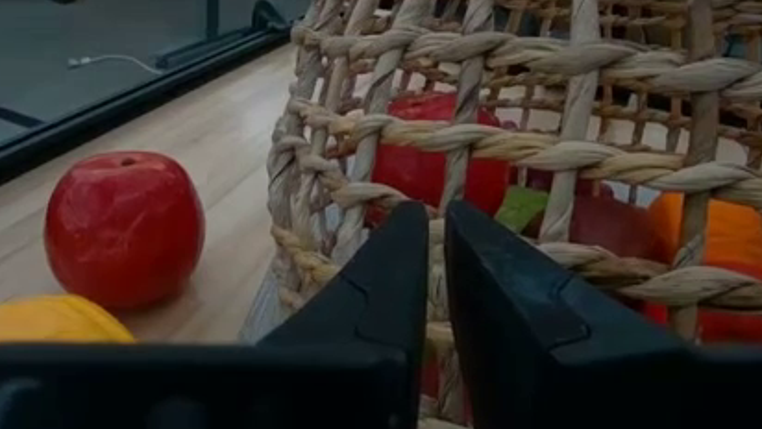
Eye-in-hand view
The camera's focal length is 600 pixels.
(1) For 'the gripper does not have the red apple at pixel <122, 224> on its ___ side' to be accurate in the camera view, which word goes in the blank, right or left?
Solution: Right.
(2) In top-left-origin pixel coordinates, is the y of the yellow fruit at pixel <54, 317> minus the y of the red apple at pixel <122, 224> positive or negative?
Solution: Positive.
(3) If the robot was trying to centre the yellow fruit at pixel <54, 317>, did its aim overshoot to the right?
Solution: Yes.
